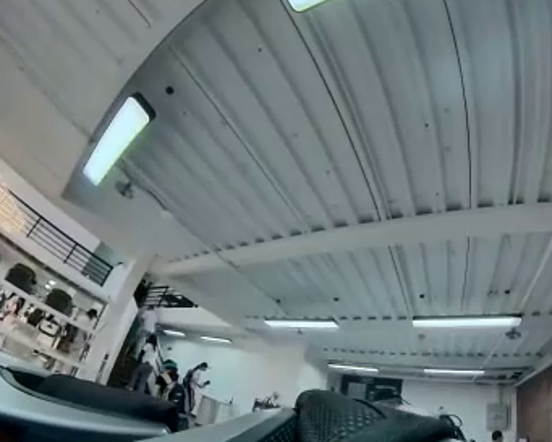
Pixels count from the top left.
- Pixel [180, 141] is how far from the camera?
A: 1.27 meters
B: 2.10 meters
C: 3.47 meters
D: 0.77 meters
- B
- farther from camera: pixel [169, 261] or pixel [303, 130]?
A: pixel [303, 130]
B: pixel [169, 261]
- B
- How far does pixel [355, 319] lie from the point of view of this shot?
A: 3.67 meters
B: 7.84 meters
- A
- depth check: pixel [178, 274] vs pixel [83, 361], which is farther
A: pixel [178, 274]
B: pixel [83, 361]
- A
